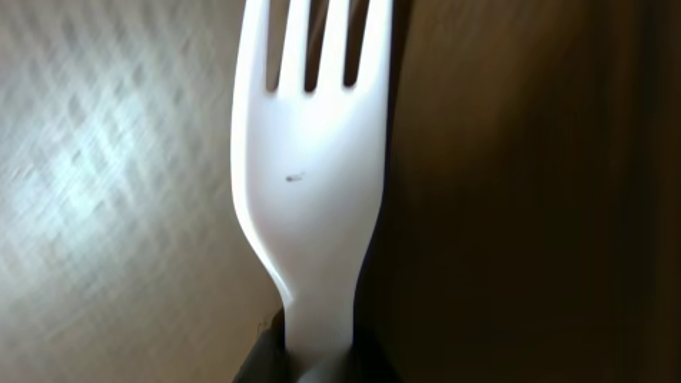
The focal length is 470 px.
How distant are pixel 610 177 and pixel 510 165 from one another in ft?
0.059

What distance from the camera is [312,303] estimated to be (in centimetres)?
9.0

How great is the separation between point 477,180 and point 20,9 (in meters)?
0.081

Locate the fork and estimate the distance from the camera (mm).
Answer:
(311,177), 82 mm

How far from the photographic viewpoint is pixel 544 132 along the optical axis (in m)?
0.080

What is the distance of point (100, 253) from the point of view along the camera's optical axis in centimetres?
8.8

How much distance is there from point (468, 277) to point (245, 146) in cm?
4.9

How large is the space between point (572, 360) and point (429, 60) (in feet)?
0.229

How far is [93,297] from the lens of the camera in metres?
0.092

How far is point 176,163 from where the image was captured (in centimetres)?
8.0

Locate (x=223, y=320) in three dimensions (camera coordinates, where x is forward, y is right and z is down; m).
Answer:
(0.094, -0.024, 0.027)

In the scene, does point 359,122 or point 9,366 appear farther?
point 9,366

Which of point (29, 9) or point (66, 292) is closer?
point (29, 9)

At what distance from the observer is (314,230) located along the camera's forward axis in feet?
0.281

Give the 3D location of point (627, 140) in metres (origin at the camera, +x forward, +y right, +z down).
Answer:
(0.081, 0.048, -0.009)

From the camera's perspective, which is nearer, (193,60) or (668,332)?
(193,60)

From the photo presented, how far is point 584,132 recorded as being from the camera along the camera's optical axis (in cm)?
8.0

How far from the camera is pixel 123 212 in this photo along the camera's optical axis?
8.4cm
